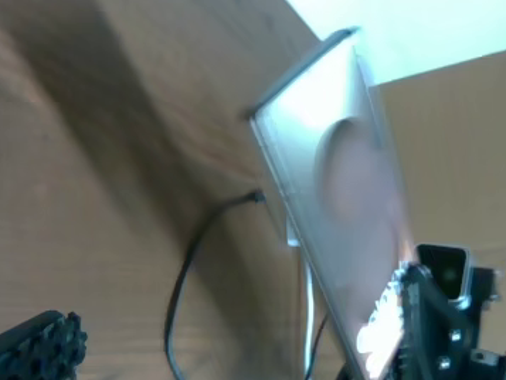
Operator: Find the distance between the phone near (318, 124) and the camera. Answer in metres. Tell me briefly.
Robot: Depth: 0.183 metres.
Operator: alignment move for the phone near (318, 124) (metres)? Tell me briefly.
Robot: The offset is 0.006 metres right and 0.010 metres up.
